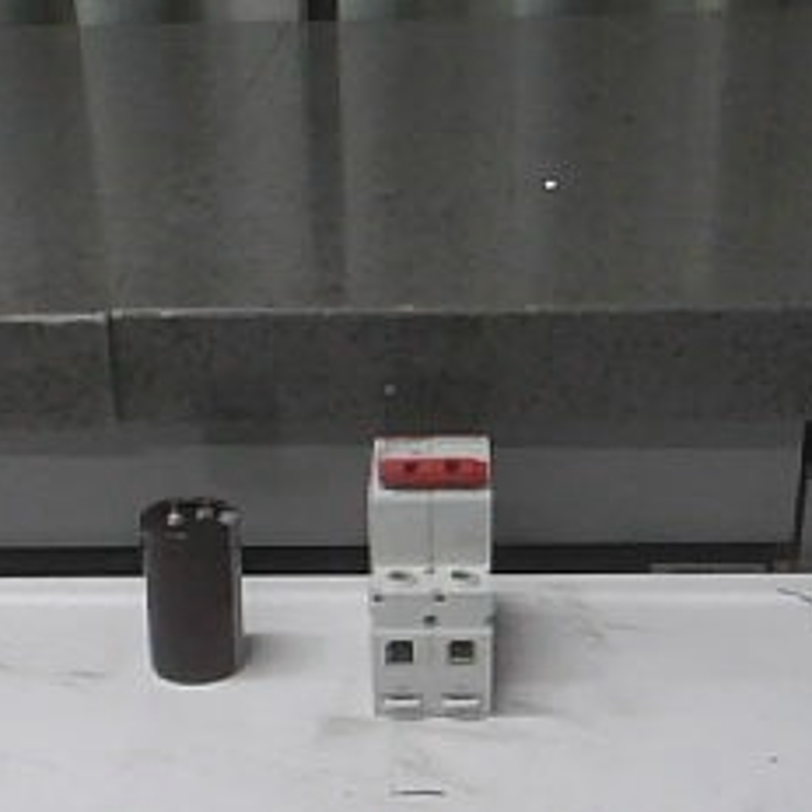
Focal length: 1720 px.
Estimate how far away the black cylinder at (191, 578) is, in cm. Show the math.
Physical span ≈ 5.7 cm
Endpoints: (189, 498), (195, 683)
Apparent span = √((195 - 189)² + (683 - 498)²) = 185 px
Depth = focal length × physical span / apparent span = 1720 × 5.7 / 185 = 53.0 cm
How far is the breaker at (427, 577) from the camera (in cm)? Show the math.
Physical span ≈ 3.4 cm
Endpoints: (373, 579), (492, 575)
Apparent span = √((492 - 373)² + (579 - 575)²) = 119 px
Depth = focal length × physical span / apparent span = 1720 × 3.4 / 119 = 49.1 cm
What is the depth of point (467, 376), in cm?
55.6
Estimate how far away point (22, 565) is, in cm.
61.2
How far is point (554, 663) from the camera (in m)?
0.532
